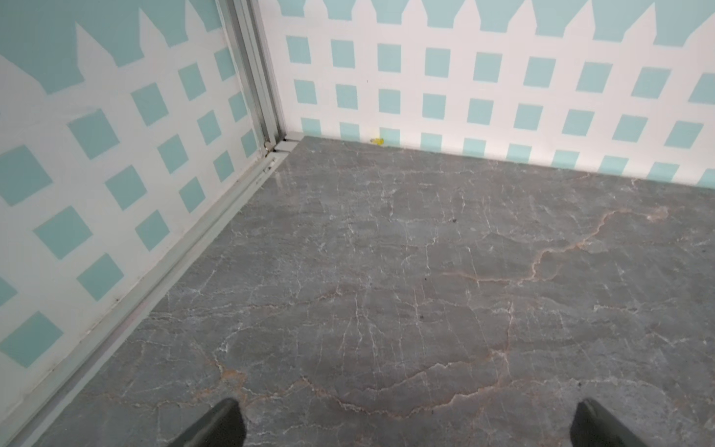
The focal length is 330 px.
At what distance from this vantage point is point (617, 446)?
0.066 metres

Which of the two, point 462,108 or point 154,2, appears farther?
point 462,108

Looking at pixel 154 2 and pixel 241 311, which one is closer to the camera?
pixel 241 311

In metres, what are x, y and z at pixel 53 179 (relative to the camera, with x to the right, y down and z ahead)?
(-0.227, -0.030, 0.288)

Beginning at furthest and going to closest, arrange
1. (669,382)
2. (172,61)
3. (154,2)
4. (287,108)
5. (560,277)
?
1. (287,108)
2. (172,61)
3. (154,2)
4. (560,277)
5. (669,382)

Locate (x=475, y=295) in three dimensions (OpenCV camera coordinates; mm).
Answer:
(97, 55, 253)

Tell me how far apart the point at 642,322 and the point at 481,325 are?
0.124m

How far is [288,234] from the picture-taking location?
12.85 inches

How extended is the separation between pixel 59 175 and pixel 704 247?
555 millimetres

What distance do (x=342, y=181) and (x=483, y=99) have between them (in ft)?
0.665

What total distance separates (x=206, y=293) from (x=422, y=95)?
1.065 ft

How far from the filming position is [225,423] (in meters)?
0.092

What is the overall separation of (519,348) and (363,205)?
0.652ft

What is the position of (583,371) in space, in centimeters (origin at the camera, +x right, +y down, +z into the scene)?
(15.3, 9.4, 19.9)

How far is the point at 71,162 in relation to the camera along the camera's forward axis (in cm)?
29.8

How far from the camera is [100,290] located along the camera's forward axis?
33.0cm

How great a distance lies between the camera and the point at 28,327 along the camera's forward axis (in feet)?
0.933

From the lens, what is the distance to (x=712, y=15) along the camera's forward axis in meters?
0.277

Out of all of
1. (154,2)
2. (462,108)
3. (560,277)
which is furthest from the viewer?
(462,108)

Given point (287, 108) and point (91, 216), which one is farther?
point (287, 108)

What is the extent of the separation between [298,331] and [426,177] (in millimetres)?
218

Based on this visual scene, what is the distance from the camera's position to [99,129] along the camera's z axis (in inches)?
12.37

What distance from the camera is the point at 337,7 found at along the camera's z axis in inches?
15.75
